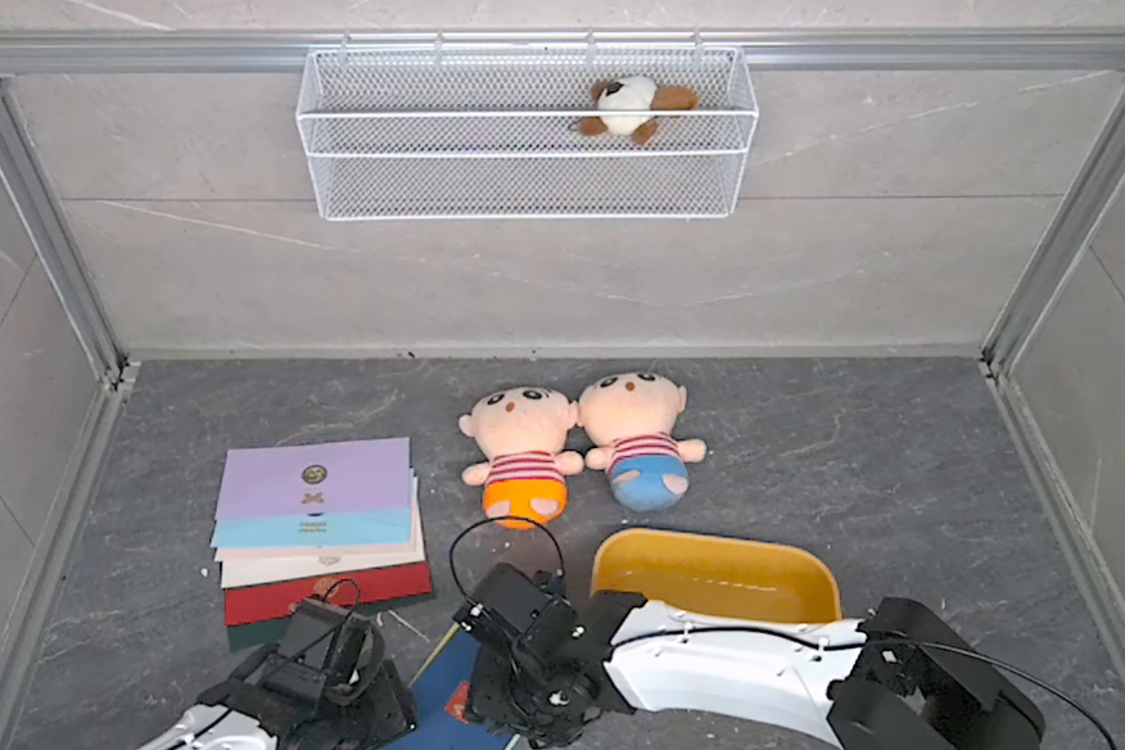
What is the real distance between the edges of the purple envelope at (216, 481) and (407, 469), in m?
0.23
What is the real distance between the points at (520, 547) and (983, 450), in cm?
58.1
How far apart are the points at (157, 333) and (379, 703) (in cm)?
66.8
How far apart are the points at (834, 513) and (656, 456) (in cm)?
22.2
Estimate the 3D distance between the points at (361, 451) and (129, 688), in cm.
36.7
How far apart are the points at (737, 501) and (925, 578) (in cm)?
21.5
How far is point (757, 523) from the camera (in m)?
1.07
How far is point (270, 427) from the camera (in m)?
1.16
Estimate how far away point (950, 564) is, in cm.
103.2
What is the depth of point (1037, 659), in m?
0.96
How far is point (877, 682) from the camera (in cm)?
53.8
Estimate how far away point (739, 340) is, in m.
1.25
